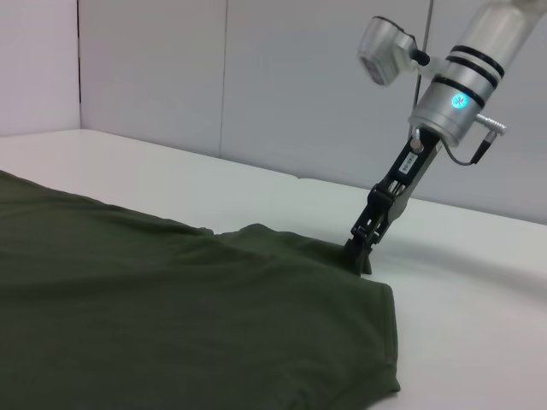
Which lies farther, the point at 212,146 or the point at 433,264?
the point at 212,146

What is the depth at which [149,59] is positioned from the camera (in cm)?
107.3

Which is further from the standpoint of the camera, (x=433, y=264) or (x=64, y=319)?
(x=433, y=264)

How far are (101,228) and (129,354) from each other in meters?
0.27

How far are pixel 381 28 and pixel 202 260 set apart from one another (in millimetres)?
295

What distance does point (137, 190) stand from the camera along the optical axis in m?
0.79

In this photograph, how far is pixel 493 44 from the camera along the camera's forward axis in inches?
19.53

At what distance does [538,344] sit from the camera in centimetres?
45.9

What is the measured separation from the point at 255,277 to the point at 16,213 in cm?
32.5

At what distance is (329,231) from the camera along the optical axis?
2.282 ft

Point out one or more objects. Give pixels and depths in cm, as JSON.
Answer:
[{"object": "grey wall", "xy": [255, 77], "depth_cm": 96.9}]

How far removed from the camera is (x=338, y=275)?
20.83 inches

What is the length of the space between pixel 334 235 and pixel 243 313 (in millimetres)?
256

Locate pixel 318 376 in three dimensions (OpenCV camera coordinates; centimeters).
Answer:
(3.7, 12.2, 38.1)

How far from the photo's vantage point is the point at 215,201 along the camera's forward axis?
2.546ft

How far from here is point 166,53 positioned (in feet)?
3.44

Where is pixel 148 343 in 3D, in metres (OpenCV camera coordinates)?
(-0.092, 0.104, 0.402)

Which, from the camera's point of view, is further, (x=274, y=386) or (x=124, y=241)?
(x=124, y=241)
